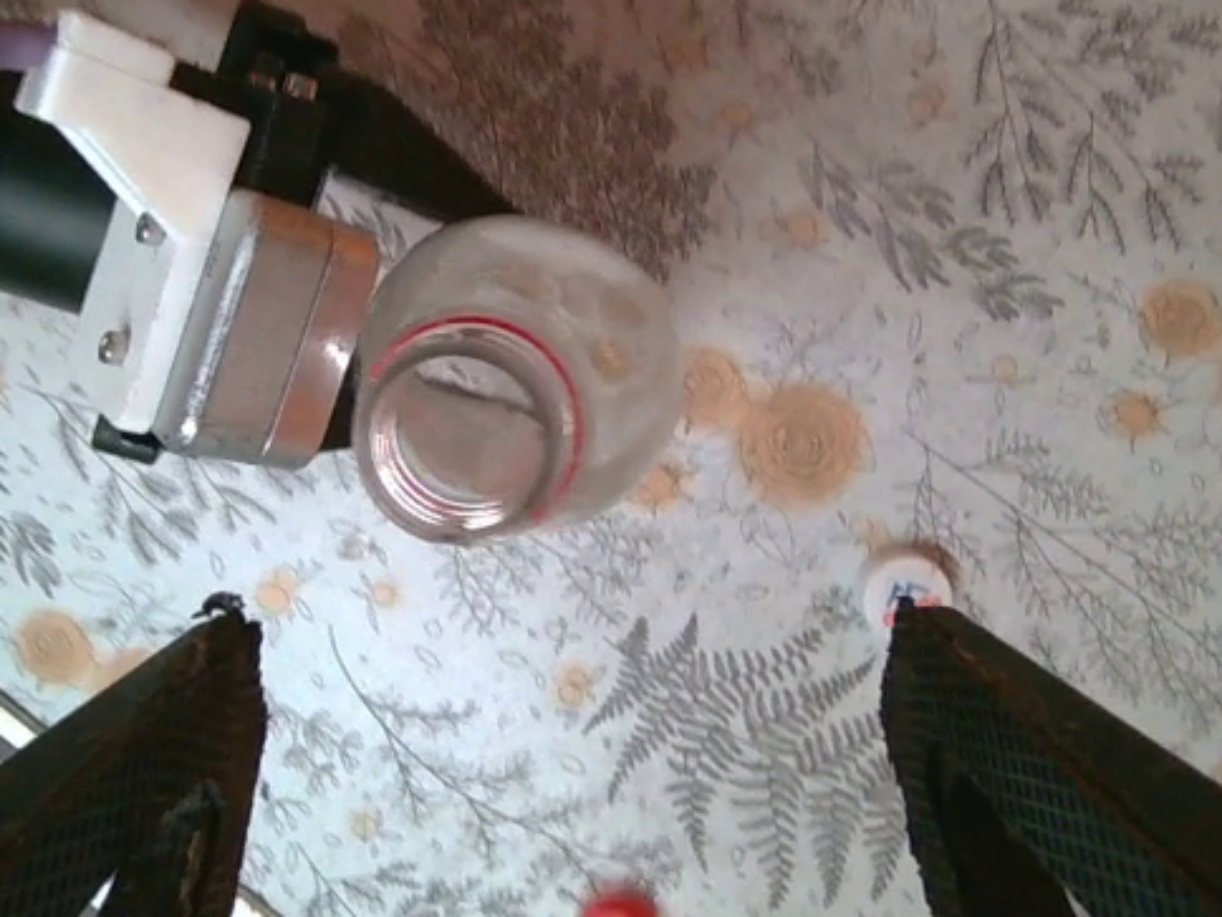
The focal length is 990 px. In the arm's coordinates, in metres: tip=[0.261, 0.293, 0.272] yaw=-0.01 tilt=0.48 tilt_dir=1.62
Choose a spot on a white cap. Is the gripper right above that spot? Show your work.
White cap: pixel (897, 574)
Spot straight below the gripper: (595, 428)
Error right in the picture ~ 0.106 m
Error up in the picture ~ -0.052 m
Picture right, in the arm's axes = (cos(yaw), sin(yaw)) = (cos(-0.01), sin(-0.01)) = (1.000, -0.010)
Picture up, in the arm's axes = (-sin(yaw), cos(yaw)) = (0.010, 1.000)
Move = error right * picture right + error up * picture up = 0.106 * (1.000, -0.010) + (-0.052) * (0.010, 1.000) = (0.105, -0.053) m
Goal = tip + move = (0.261, 0.293) + (0.105, -0.053) = (0.366, 0.240) m
Distance to move = sqrt(0.105**2 + (-0.053)**2) = 0.118 m
Lined up (within 0.02 m)? 0.118 >= 0.02, so no
